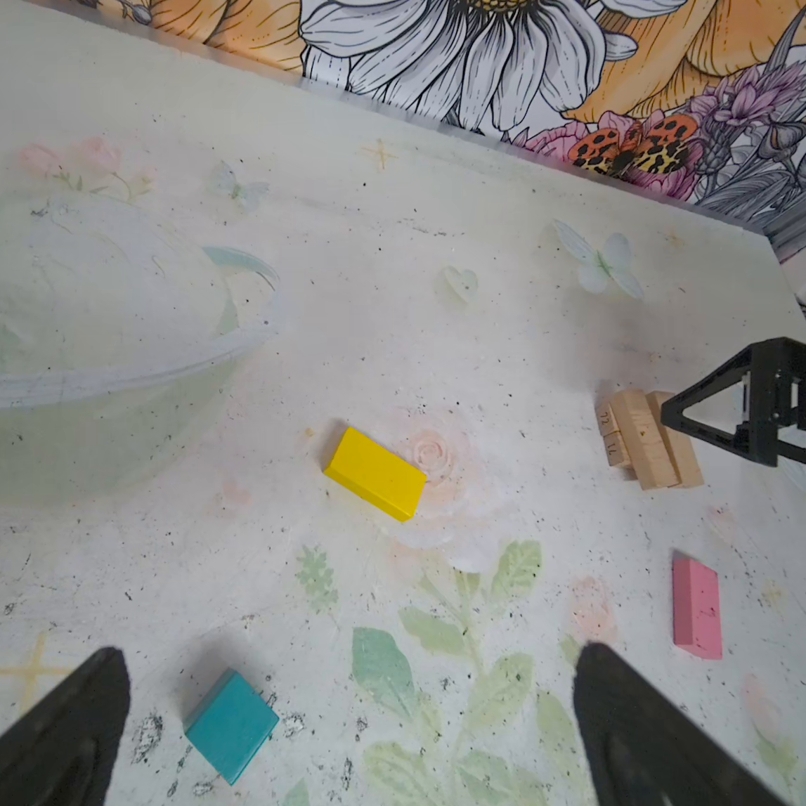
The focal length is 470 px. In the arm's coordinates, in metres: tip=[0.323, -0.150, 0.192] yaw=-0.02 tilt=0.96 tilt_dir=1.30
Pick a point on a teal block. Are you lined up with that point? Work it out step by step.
Teal block: at (228, 727)
Going straight down, the gripper lands at: (233, 666)
Gap right in the picture ≈ -0.004 m
Gap up in the picture ≈ -0.023 m
Picture right, in the arm's axes = (cos(yaw), sin(yaw)) = (cos(-0.02), sin(-0.02)) = (1.000, -0.020)
Picture up, in the arm's axes = (-sin(yaw), cos(yaw)) = (0.020, 1.000)
Move = gap right × picture right + gap up × picture up = -0.004 × (1.000, -0.020) + (-0.023) × (0.020, 1.000) = (-0.004, -0.023) m
Target = tip + move = (0.323, -0.150) + (-0.004, -0.023) = (0.319, -0.173) m
Distance to move = √((-0.004)² + (-0.023)²) = 0.023 m
Lined up (within 0.02 m)? 0.023 ≥ 0.02, so no
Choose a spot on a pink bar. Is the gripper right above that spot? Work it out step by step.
Pink bar: at (697, 630)
Going straight down, the gripper lands at: (233, 666)
Gap right in the picture ≈ 0.323 m
Gap up in the picture ≈ 0.015 m
Picture right, in the arm's axes = (cos(yaw), sin(yaw)) = (cos(-0.02), sin(-0.02)) = (1.000, -0.020)
Picture up, in the arm's axes = (-sin(yaw), cos(yaw)) = (0.020, 1.000)
Move = gap right × picture right + gap up × picture up = 0.323 × (1.000, -0.020) + 0.015 × (0.020, 1.000) = (0.323, 0.009) m
Target = tip + move = (0.323, -0.150) + (0.323, 0.009) = (0.646, -0.141) m
Distance to move = √(0.323² + 0.009²) = 0.323 m
Lined up (within 0.02 m)? 0.323 ≥ 0.02, so no
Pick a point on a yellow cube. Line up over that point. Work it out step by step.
Yellow cube: at (365, 466)
Going straight down, the gripper lands at: (233, 666)
Gap right in the picture ≈ 0.068 m
Gap up in the picture ≈ 0.102 m
Picture right, in the arm's axes = (cos(yaw), sin(yaw)) = (cos(-0.02), sin(-0.02)) = (1.000, -0.020)
Picture up, in the arm's axes = (-sin(yaw), cos(yaw)) = (0.020, 1.000)
Move = gap right × picture right + gap up × picture up = 0.068 × (1.000, -0.020) + 0.102 × (0.020, 1.000) = (0.070, 0.101) m
Target = tip + move = (0.323, -0.150) + (0.070, 0.101) = (0.393, -0.049) m
Distance to move = √(0.070² + 0.101²) = 0.123 m
Lined up before the move (within 0.02 m)? 0.123 ≥ 0.02, so no
